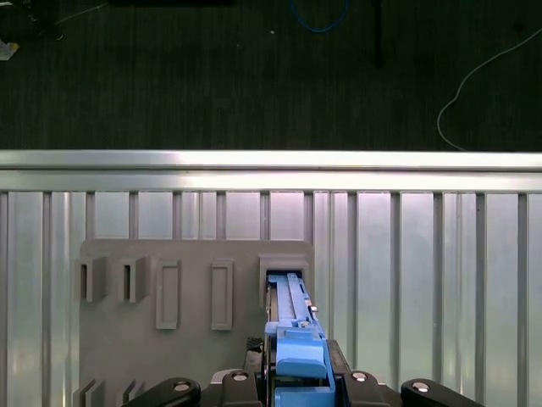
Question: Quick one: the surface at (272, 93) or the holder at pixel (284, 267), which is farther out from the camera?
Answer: Farther: the surface at (272, 93)

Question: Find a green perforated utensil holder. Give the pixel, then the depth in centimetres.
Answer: No green perforated utensil holder in view, so I can't say.

